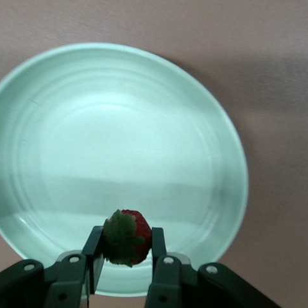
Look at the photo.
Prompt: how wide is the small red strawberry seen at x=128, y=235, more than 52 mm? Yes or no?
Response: No

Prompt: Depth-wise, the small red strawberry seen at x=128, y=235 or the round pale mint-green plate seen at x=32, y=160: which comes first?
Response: The small red strawberry

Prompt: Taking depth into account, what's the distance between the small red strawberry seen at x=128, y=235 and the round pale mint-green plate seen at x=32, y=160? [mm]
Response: 108 mm

